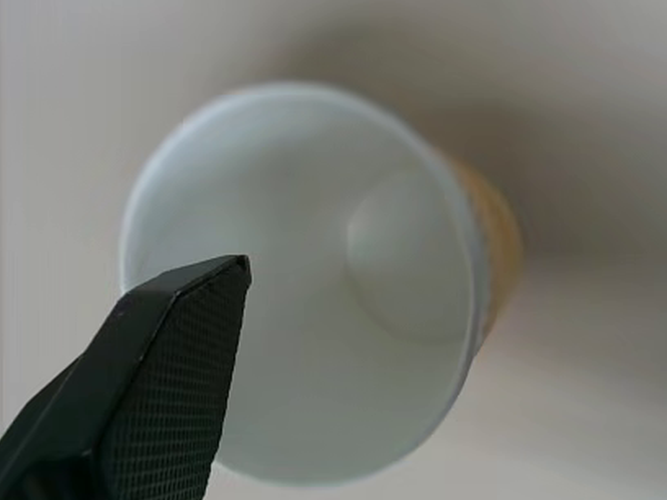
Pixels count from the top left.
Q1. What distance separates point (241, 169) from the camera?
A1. Approximately 131 millimetres

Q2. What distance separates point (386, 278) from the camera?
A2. Approximately 187 millimetres

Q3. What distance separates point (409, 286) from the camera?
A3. Approximately 183 millimetres

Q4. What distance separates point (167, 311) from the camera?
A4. Approximately 75 millimetres

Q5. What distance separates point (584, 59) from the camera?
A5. Approximately 166 millimetres

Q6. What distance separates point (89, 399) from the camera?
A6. Approximately 64 millimetres

